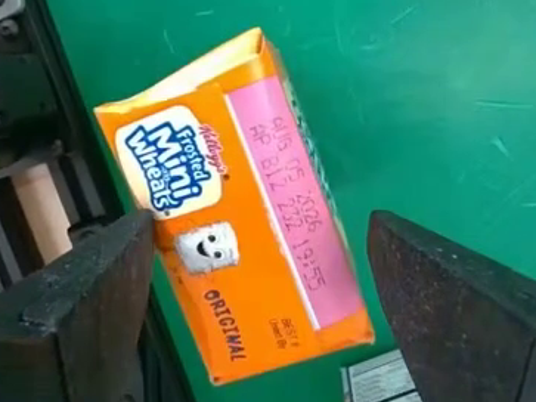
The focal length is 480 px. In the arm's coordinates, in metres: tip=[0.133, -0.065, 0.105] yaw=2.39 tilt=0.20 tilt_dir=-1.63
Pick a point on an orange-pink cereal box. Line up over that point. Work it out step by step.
Orange-pink cereal box: pixel (236, 223)
Spot straight below the gripper: (262, 229)
Error right in the picture ≈ -0.005 m
Error up in the picture ≈ 0.004 m
Picture right, in the arm's axes = (cos(yaw), sin(yaw)) = (cos(2.39), sin(2.39)) = (-0.731, 0.683)
Picture up, in the arm's axes = (-sin(yaw), cos(yaw)) = (-0.683, -0.731)
Move = error right × picture right + error up × picture up = -0.005 × (-0.731, 0.683) + 0.004 × (-0.683, -0.731) = (0.001, -0.006) m
Target = tip + move = (0.133, -0.065) + (0.001, -0.006) = (0.134, -0.071) m
Length of the move = √(0.001² + (-0.006)²) = 0.006 m
Already lined up (within 0.02 m)? 0.006 < 0.02, so yes
